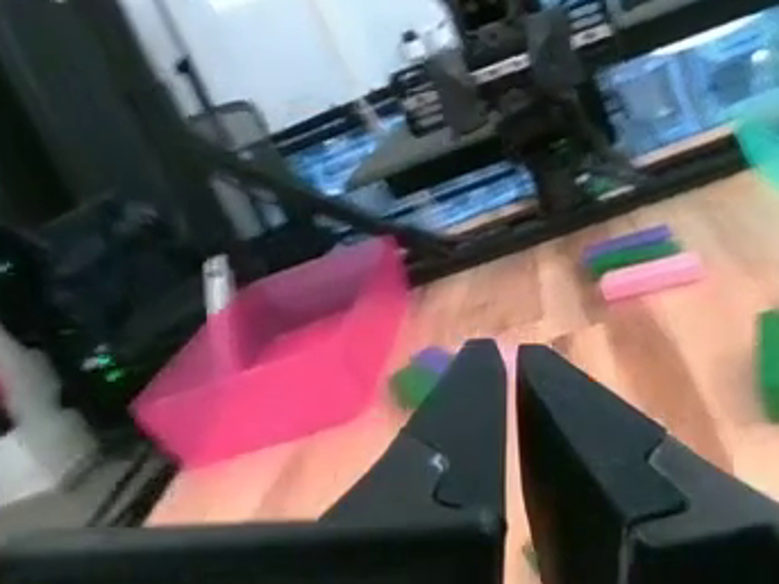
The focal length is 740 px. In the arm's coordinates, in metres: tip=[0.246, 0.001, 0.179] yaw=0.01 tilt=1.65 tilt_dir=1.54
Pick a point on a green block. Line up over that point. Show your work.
Green block: pixel (773, 332)
Where the gripper would land: below the image
Offset right in the image ≈ 0.111 m
Offset up in the image ≈ 0.282 m
Image right, in the arm's axes = (cos(yaw), sin(yaw)) = (cos(0.01), sin(0.01)) = (1.000, 0.010)
Image up, in the arm's axes = (-sin(yaw), cos(yaw)) = (-0.010, 1.000)
Move = offset right × image right + offset up × image up = 0.111 × (1.000, 0.010) + 0.282 × (-0.010, 1.000) = (0.108, 0.283) m
Goal = tip + move = (0.246, 0.001) + (0.108, 0.283) = (0.354, 0.284) m
Distance to move = √(0.108² + 0.283²) = 0.303 m
Lined up already (within 0.02 m)? 0.303 ≥ 0.02, so no
